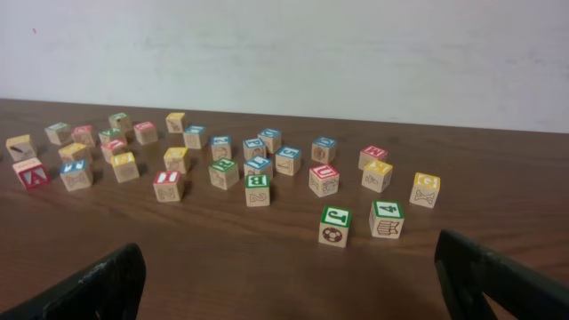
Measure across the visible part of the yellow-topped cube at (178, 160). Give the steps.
Actual span ≈ 3.5 cm
Edge pixels: (164, 160), (189, 160)
Span in the image = 189 - 164 = 25 px
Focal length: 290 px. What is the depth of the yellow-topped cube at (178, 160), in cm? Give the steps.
Distance from the camera = focal length × actual span / span in the image = 290 × 3.5 / 25 = 40.6 cm
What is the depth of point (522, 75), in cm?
51.4
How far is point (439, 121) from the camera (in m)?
0.581
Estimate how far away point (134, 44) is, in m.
0.615
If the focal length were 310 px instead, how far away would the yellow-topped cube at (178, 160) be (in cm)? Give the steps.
Distance from the camera = focal length × actual span / span in the image = 310 × 3.5 / 25 = 43.4 cm
